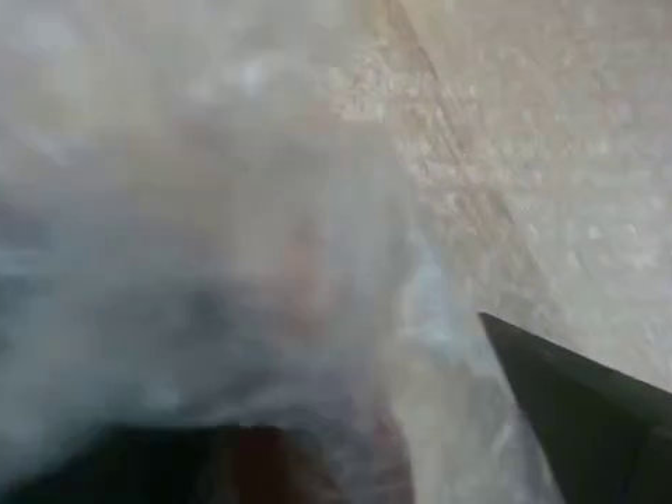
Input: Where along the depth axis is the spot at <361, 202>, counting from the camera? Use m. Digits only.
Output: 0.139
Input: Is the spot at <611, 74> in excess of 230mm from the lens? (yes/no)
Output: No
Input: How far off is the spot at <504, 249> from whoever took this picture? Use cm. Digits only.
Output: 14.8
